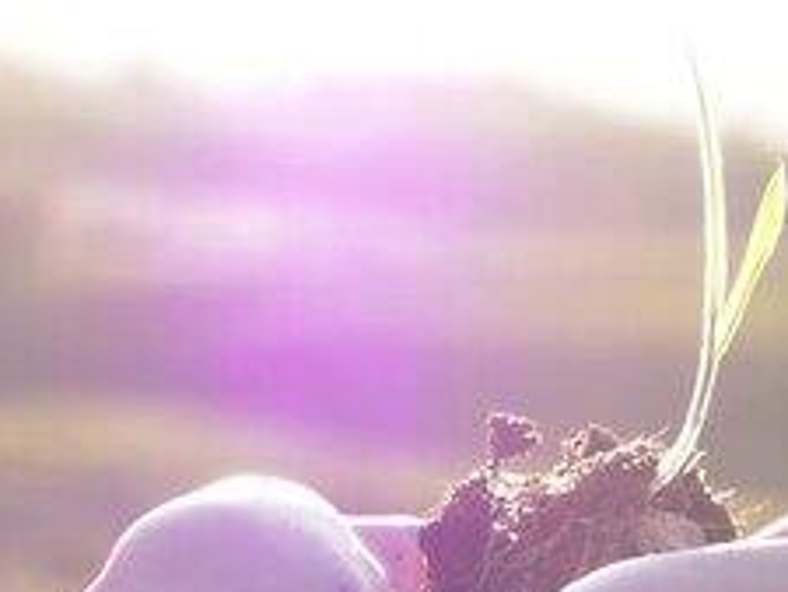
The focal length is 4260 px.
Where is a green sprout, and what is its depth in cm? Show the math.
Pixel: (723, 278)
Opposite edges: (681, 474), (695, 64)
Apparent span = sqrt((695 - 681)^2 + (474 - 64)^2) = 410 px
Physical span: about 6.3 cm
Depth = focal length * physical span / apparent span = 4260 * 6.3 / 410 = 65.5 cm
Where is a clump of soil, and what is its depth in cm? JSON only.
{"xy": [534, 548], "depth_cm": 63.7}
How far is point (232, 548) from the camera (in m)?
0.599
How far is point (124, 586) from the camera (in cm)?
59.3
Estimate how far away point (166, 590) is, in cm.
58.8
